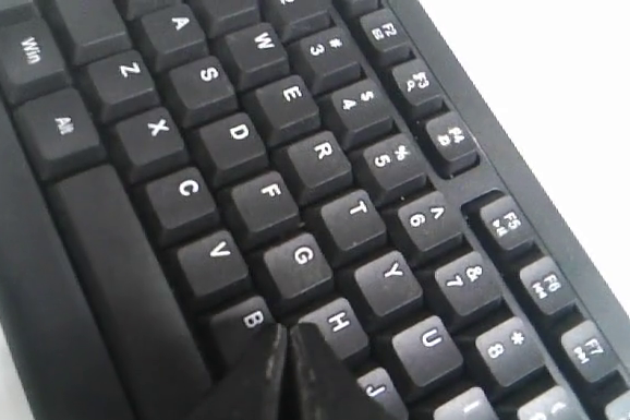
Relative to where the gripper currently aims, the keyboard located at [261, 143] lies 0.6 cm to the left and 4.7 cm up.
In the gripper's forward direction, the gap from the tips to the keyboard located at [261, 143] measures 4.3 cm.
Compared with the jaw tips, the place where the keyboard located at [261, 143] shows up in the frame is higher.
